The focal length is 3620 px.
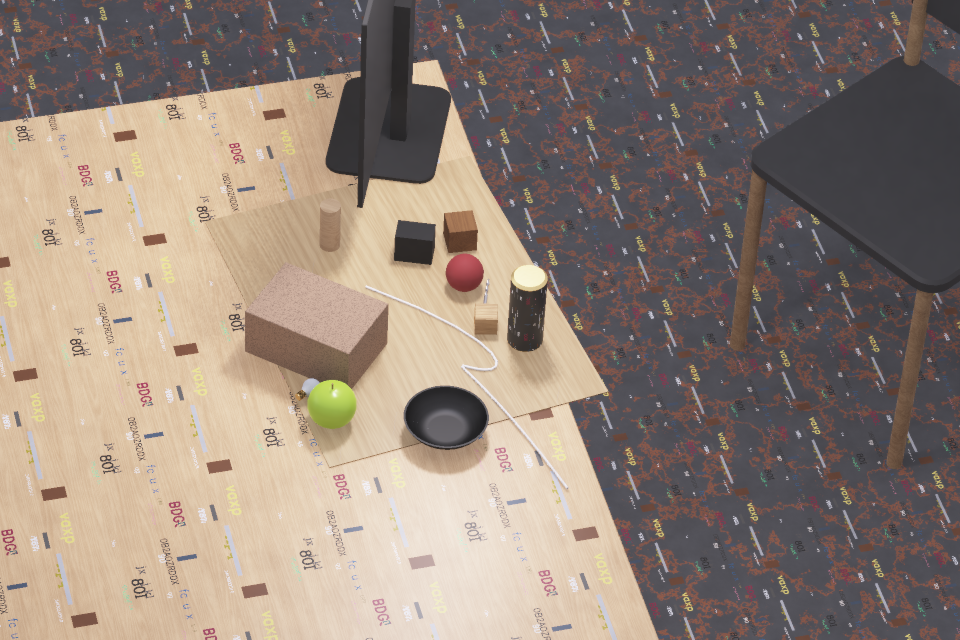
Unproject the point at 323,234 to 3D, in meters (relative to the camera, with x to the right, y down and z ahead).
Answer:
(-0.234, -0.128, 5.412)

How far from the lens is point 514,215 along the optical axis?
6.709 meters

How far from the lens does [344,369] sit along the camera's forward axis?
5195 mm

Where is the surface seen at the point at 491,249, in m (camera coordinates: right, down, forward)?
(0.017, -0.106, 5.451)

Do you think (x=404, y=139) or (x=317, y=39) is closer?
(x=404, y=139)

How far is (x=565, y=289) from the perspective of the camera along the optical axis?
6.577 meters

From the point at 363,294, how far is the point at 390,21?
0.436 metres

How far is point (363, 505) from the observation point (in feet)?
16.669

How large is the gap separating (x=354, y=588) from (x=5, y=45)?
2325mm

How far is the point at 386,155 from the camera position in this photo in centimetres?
557.3

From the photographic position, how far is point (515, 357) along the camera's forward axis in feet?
17.368

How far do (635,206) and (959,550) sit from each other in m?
0.982

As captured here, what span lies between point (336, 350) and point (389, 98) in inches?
24.79

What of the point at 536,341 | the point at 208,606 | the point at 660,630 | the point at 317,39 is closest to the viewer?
the point at 208,606

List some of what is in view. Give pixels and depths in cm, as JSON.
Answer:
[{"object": "can", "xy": [527, 308], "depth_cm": 523.3}]

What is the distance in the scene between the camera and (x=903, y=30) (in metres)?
7.126

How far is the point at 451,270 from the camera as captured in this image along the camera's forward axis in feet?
17.561
